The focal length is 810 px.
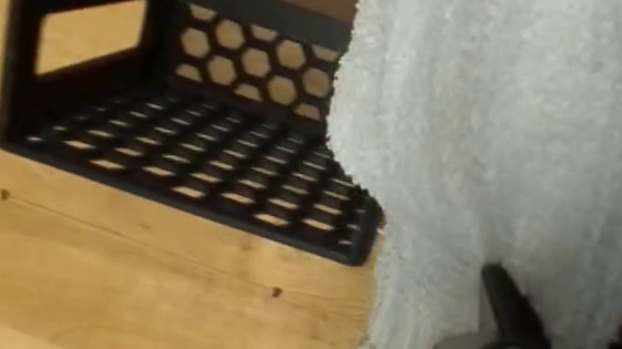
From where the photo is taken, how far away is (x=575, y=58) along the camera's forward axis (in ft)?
0.45

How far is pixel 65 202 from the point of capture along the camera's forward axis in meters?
0.45

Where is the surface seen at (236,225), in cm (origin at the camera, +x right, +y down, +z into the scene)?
(-2.6, 1.9, 29.7)

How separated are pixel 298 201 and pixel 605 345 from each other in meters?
0.20

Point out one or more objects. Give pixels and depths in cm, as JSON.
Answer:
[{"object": "towel", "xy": [526, 63], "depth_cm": 13.9}]

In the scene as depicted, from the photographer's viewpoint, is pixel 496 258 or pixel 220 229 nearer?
pixel 496 258

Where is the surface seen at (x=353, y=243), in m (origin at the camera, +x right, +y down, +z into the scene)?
(0.016, 0.025, 0.298)

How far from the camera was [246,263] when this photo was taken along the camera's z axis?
433 millimetres

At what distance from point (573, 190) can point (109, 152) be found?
214mm

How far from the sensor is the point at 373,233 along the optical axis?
0.31m

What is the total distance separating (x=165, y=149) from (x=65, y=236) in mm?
145

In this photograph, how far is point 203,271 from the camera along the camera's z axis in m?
0.44

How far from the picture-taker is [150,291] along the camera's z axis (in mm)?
450

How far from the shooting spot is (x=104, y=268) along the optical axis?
0.45m

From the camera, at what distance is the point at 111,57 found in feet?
1.20

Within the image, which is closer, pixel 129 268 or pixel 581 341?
pixel 581 341

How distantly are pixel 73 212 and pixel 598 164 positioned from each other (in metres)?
0.36
